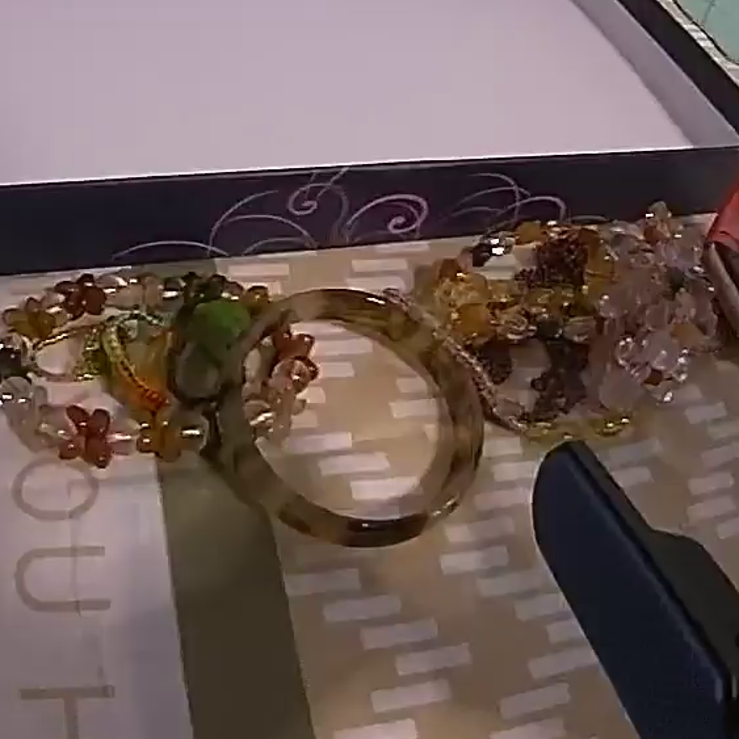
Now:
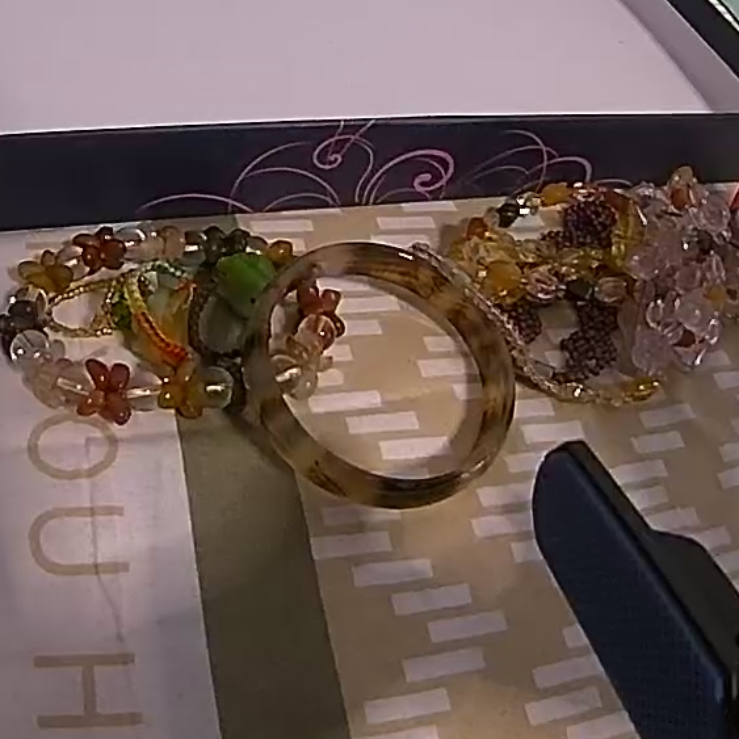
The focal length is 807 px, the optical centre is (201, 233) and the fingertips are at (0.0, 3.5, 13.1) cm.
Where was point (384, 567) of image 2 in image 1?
[354, 603]
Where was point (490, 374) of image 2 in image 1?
[460, 415]
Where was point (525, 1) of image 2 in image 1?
[503, 36]
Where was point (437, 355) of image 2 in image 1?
[409, 396]
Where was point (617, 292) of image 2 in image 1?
[587, 330]
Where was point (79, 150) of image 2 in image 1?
[60, 200]
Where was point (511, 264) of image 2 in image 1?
[482, 305]
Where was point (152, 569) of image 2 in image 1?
[132, 604]
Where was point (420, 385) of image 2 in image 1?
[391, 426]
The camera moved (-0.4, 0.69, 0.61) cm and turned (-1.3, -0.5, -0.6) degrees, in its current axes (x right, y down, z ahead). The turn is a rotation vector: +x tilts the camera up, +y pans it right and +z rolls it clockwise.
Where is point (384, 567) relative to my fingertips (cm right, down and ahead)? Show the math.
In image 1: (354, 603)
Lens distortion: significant, but it mostly cancels in the depth
Corrected for the turn = (354, 603) rotated by (1.3, 0.5, 0.6) degrees = (356, 583)
Shift in x = 356 − 384 = -28 px
Pixels from centre = 356 − 201 = 155 px
Depth = (focal length × move right − pixels from centre × move ahead) / shift = (807 × (-0.4) − 155 × 0.61) / (-28) = (-322.8 − 94.55) / (-28) = -417.35 / (-28) = 14.9 cm
Right of the camera ≈ 3.7 cm
Down from the camera ≈ 6.7 cm
Offset = (right, down, depth) − fingertips = (3.7, 6.7, 14.9) − (0.0, 3.5, 13.1) = (3.7, 3.2, 1.8) cm
Between the fingers? no
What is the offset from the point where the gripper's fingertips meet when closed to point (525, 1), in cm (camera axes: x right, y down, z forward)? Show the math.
In image 1: (503, 36)
Lens distortion: too large to triangulate
Depth by eye ≈ 30.4 cm
Right of the camera ≈ 13.4 cm
Down from the camera ≈ -9.6 cm
Offset = (right, down, depth) − fingertips = (13.4, -9.6, 30.4) − (0.0, 3.5, 13.1) = (13.4, -13.1, 17.3) cm
Between the fingers? no
